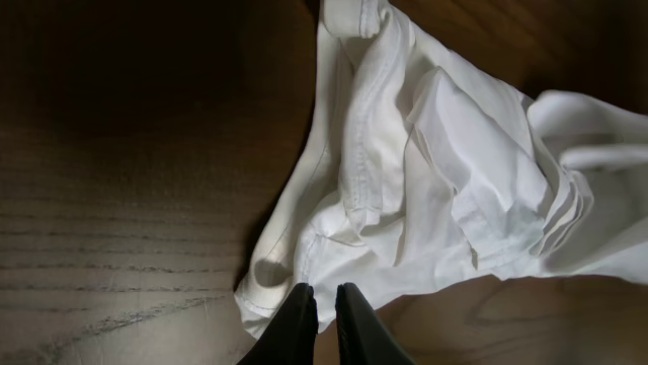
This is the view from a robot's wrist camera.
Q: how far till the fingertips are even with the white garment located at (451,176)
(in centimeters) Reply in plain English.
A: Roughly 9.1cm ahead of the tips.
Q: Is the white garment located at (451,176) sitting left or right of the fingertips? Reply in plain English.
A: Confirmed: right.
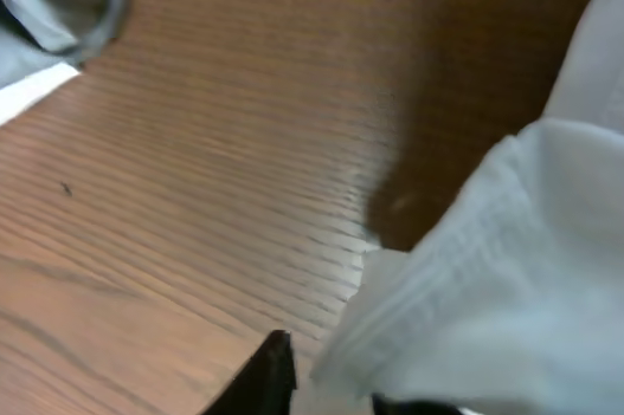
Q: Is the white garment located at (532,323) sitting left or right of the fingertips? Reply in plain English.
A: Confirmed: right.
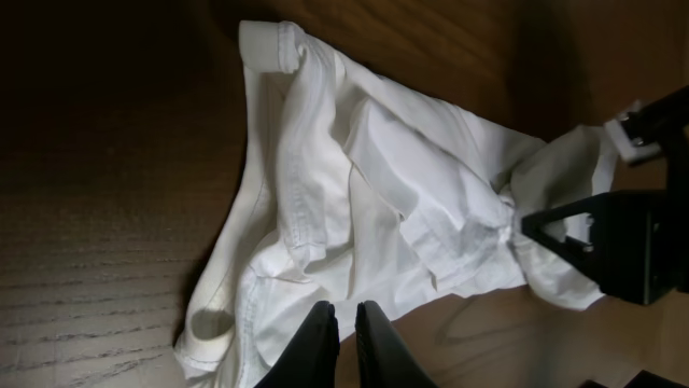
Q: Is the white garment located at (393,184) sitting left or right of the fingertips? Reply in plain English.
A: Confirmed: right.
